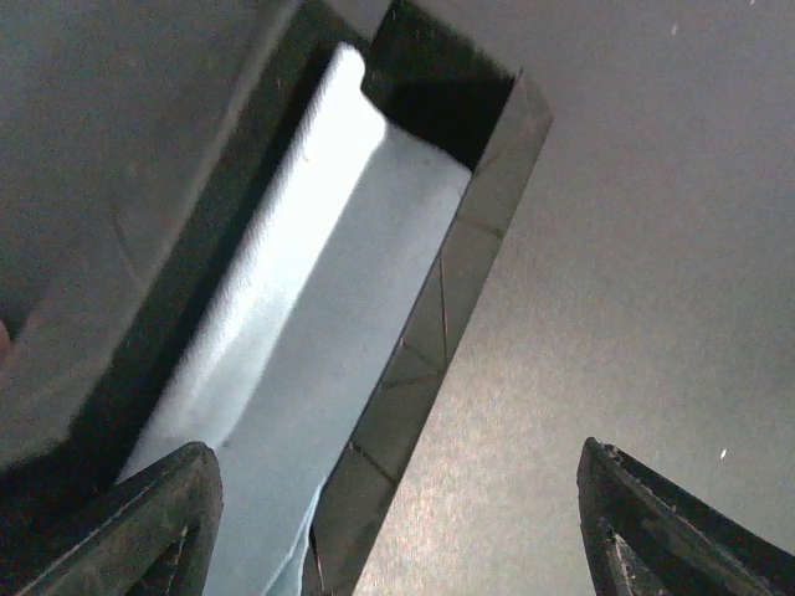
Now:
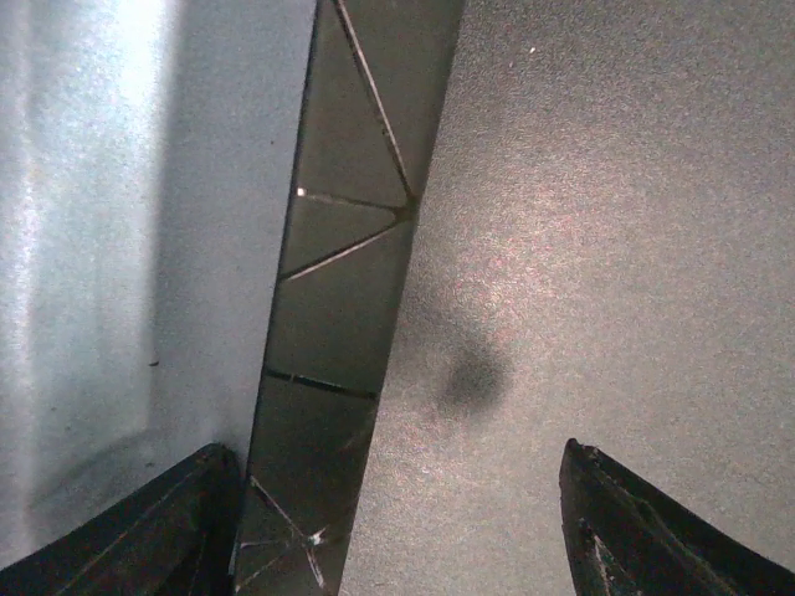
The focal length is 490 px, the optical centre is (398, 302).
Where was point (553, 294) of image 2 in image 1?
[490, 501]
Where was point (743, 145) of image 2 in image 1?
[599, 388]
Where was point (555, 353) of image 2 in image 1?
[498, 548]
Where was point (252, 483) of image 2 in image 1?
moved
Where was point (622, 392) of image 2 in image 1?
[553, 579]
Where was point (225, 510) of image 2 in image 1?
on the gripper
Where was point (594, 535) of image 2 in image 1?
on the gripper
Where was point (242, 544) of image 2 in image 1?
moved
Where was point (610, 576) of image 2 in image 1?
on the gripper
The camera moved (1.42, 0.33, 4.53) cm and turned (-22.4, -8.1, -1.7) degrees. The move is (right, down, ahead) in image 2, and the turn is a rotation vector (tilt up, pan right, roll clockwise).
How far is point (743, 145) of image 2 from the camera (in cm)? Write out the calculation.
Match in image 1: (599, 388)
Lens distortion: small
Without the rotation = (599, 388) rotated by (22.4, 8.1, 1.7) degrees = (688, 200)
Disparity in x = 688 - 743 = -55 px
Pixels from centre = 688 - 398 = 290 px
Depth = (focal length × move right - pixels from centre × move ahead) / disparity = (490 × 1.42 - 290 × 4.53) / (-55) = (695.8 - 1313.7) / (-55) = -617.9 / (-55) = 11.2 cm
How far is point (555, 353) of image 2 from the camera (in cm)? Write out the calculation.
Match in image 1: (498, 548)
Lens distortion: small
Without the rotation = (498, 548) rotated by (22.4, 8.1, 1.7) degrees = (554, 346)
Disparity in y = 346 - 353 = -7 px, too small to triangulate
Depth by eye ≈ 11.1 cm
